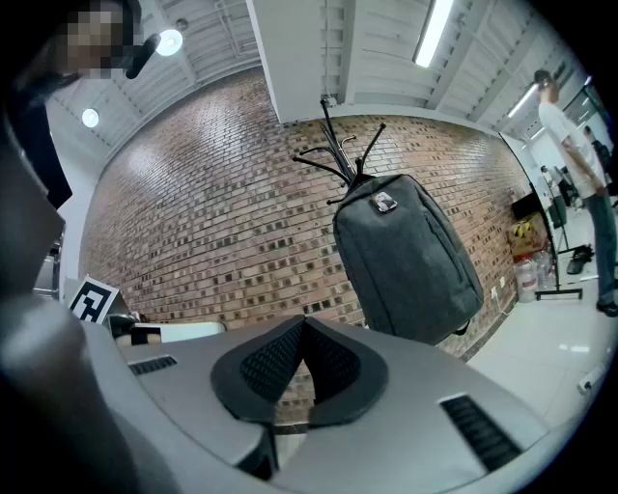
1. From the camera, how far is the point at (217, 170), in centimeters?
105.7cm
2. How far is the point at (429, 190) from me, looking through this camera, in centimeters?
91.4cm
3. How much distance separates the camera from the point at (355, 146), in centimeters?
102.6cm
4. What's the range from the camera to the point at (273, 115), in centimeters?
117.9cm
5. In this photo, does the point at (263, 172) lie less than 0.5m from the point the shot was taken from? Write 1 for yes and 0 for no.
0
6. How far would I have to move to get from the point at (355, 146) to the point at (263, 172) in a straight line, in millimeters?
778mm
